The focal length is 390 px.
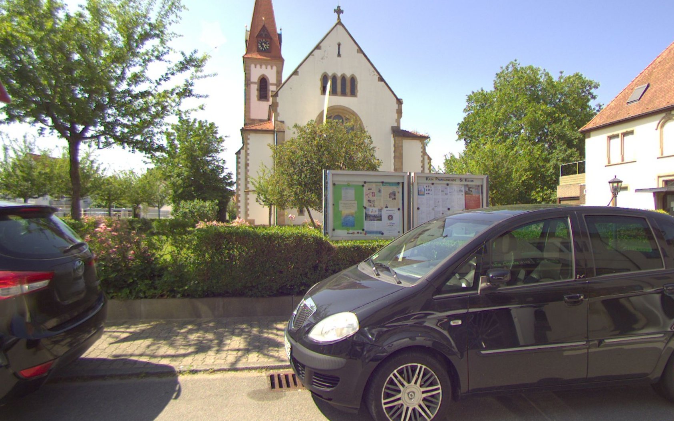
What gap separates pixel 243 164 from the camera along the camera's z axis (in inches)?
1393

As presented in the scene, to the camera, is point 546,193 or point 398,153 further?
point 546,193

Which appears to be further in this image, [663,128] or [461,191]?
[663,128]

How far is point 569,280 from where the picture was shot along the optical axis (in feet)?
9.80

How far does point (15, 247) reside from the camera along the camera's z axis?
355cm

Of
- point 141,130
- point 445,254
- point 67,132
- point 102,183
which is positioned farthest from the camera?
point 102,183

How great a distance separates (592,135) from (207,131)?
110 ft

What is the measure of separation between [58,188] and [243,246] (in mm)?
22316

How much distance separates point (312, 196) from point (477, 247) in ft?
37.9

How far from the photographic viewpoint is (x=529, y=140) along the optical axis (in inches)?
1843

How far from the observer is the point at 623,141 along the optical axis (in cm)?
2599

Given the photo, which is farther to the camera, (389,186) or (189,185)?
(189,185)

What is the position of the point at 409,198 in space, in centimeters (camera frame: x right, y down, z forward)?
(119, -19, 643)

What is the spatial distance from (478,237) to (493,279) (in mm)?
1420

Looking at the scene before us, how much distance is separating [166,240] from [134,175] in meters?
30.6

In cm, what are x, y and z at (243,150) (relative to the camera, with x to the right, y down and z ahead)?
(-840, -517, 3536)

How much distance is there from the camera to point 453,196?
261 inches

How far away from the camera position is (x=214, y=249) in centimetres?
579

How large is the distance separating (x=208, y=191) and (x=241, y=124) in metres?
7.91

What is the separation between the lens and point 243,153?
35394 millimetres

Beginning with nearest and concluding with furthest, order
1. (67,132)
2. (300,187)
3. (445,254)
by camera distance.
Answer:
(445,254)
(67,132)
(300,187)

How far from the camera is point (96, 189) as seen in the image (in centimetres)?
2417

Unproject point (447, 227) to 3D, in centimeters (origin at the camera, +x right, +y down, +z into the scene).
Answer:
(100, 15, 357)
